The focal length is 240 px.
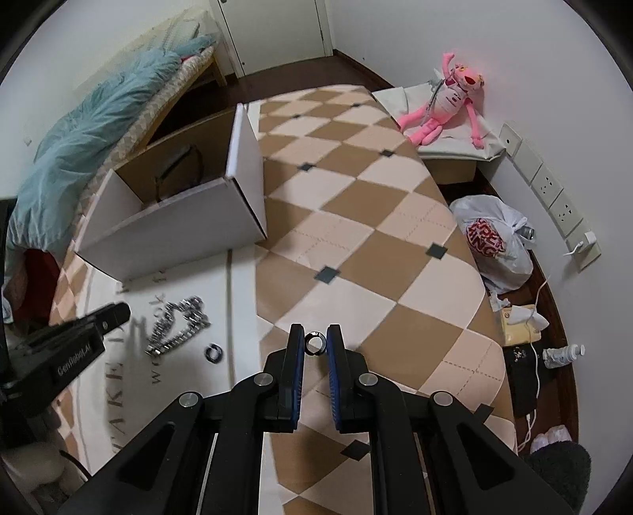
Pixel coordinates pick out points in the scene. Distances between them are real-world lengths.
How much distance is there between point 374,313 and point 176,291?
0.162 m

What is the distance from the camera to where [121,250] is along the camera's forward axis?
0.527 feet

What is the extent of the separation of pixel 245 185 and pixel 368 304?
0.375ft

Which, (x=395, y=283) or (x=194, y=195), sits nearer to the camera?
(x=194, y=195)

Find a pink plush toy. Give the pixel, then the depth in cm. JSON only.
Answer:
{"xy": [447, 107], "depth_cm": 54.2}

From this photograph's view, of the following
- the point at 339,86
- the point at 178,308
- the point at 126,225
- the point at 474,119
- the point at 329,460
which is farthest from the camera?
the point at 474,119

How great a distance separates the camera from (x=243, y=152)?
160mm

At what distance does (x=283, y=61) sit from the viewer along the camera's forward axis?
1645mm

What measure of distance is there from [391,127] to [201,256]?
0.813 ft

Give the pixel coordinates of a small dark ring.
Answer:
(315, 343)

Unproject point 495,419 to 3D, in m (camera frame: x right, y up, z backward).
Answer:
(0.119, -0.098, -0.104)

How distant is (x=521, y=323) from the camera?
412 mm

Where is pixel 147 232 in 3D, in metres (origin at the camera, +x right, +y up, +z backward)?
(-0.127, 0.028, -0.152)

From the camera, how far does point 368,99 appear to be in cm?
28.4

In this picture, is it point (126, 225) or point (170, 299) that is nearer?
point (126, 225)

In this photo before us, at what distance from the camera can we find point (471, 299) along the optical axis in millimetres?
144

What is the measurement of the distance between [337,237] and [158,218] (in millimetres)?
134

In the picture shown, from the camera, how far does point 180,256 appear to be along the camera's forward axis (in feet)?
0.619

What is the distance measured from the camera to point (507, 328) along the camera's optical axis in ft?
1.408
